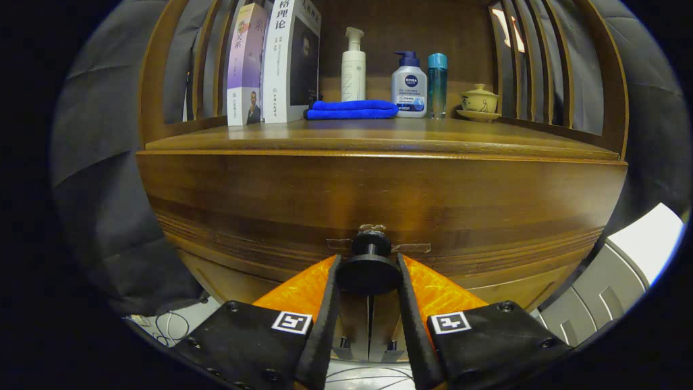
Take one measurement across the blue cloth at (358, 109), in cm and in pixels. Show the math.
Physical size ~ 13.5 cm
Opposite edges: (306, 110), (397, 109)
Size in the image = sqrt((397 - 306)**2 + (110 - 109)**2) = 91 px
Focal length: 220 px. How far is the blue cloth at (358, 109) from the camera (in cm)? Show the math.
Distance = focal length * physical size / size in the image = 220 * 13.5 / 91 = 32.6 cm
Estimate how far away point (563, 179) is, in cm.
13.5
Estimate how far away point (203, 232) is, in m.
0.169
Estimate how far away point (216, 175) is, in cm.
14.8
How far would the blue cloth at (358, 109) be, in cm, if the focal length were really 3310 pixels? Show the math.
Distance = focal length * physical size / size in the image = 3310 * 13.5 / 91 = 491.0 cm
